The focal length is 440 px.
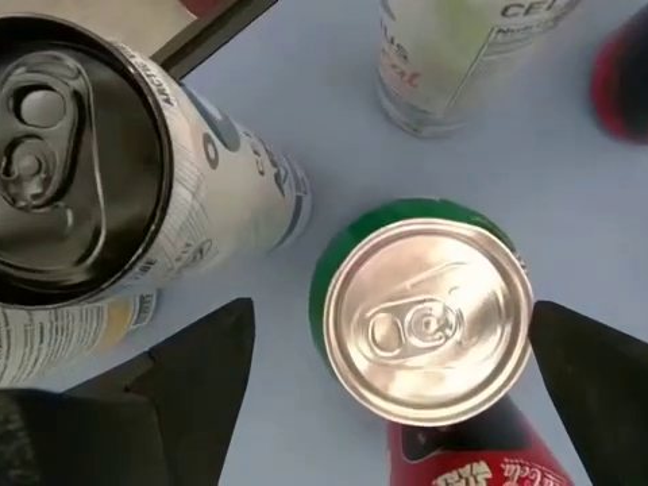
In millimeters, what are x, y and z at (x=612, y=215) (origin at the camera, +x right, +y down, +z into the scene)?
(144, -14, 206)

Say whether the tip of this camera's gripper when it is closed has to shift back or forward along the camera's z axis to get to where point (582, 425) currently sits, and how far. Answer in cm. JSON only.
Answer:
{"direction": "back", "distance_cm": 2.1}

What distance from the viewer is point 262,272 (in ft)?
0.742

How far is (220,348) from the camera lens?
82 millimetres

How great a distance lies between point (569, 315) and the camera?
93mm

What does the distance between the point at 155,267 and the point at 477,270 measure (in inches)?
2.90

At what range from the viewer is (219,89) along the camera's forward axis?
0.231 m

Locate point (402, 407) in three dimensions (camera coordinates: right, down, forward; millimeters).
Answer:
(20, 42, 109)

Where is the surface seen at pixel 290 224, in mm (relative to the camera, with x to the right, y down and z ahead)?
(-13, -8, 185)

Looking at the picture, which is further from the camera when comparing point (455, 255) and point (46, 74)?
point (455, 255)

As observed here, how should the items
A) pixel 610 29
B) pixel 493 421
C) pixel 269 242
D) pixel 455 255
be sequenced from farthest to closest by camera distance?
pixel 610 29
pixel 269 242
pixel 493 421
pixel 455 255

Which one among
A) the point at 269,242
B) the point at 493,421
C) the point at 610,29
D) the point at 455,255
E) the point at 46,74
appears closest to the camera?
the point at 46,74

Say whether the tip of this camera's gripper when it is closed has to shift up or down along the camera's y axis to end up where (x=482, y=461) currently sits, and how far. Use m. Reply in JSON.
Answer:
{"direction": "down", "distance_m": 0.046}

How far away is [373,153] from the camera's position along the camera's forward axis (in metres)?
0.221

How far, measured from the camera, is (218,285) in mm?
228

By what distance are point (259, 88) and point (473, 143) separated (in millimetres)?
112

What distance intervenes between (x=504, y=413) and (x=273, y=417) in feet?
0.387

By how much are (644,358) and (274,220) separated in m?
0.115

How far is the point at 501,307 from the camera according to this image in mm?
107

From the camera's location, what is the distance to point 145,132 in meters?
0.084

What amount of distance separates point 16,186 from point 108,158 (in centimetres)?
1.7

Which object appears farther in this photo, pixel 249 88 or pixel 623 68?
pixel 249 88

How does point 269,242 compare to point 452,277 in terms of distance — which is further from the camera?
point 269,242

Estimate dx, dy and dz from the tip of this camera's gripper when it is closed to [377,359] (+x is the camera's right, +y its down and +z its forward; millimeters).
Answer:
(-7, 10, 2)

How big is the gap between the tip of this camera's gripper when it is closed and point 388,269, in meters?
0.014

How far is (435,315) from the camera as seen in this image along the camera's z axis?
108 millimetres

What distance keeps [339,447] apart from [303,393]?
0.108ft
